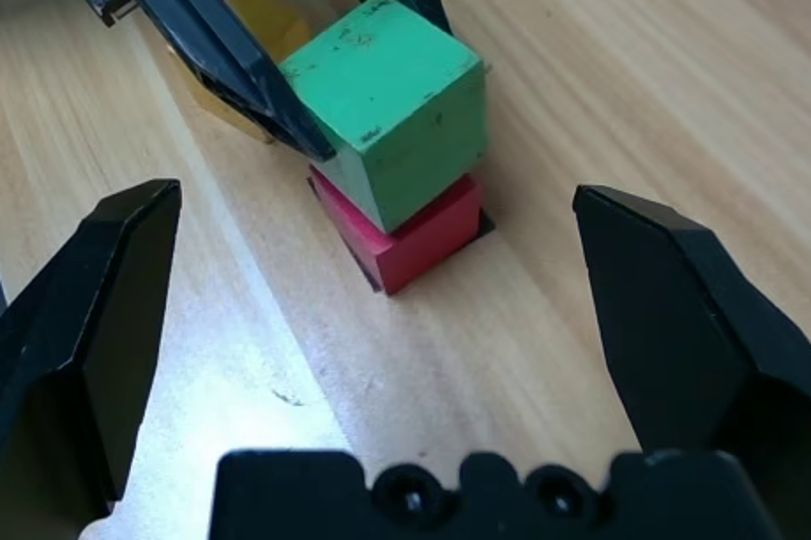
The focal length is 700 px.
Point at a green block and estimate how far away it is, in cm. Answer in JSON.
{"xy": [393, 89], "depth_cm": 17.9}
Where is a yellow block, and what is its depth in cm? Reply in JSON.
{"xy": [271, 22], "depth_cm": 25.4}
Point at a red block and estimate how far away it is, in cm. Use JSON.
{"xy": [396, 256], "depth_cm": 22.1}
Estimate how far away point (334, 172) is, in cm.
20.1
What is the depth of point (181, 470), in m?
0.226
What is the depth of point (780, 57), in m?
0.258
